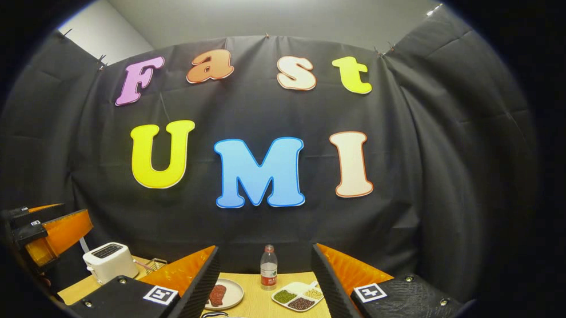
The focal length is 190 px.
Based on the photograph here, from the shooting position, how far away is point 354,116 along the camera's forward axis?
0.755 meters

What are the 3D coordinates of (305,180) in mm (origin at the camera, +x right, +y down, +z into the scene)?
(85, 93, 695)

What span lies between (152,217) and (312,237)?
67.7cm

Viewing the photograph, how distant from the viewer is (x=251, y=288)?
505 mm

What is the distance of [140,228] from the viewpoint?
1.874 ft

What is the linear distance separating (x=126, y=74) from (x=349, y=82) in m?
1.203

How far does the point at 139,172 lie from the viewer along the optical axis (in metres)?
0.598

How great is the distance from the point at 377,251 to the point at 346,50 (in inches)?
46.54

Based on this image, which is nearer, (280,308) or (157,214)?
(280,308)

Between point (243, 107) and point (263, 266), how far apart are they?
0.692 metres

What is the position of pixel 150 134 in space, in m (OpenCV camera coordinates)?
(-0.558, -0.133, 0.629)

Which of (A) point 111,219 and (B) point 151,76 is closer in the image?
(A) point 111,219

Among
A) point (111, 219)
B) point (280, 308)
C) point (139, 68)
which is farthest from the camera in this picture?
point (139, 68)

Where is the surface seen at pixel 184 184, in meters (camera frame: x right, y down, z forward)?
(-0.381, 0.107, 0.635)

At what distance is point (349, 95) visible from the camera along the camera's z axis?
0.774 meters

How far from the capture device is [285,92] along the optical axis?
0.741m

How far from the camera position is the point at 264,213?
66.1cm

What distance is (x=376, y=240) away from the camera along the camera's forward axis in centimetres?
66.4

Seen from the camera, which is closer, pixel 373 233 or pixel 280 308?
pixel 280 308

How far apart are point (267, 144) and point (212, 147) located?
211mm

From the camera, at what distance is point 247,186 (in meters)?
0.664

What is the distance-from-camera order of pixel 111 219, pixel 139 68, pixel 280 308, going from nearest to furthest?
pixel 280 308 → pixel 111 219 → pixel 139 68

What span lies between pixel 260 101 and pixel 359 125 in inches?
17.16
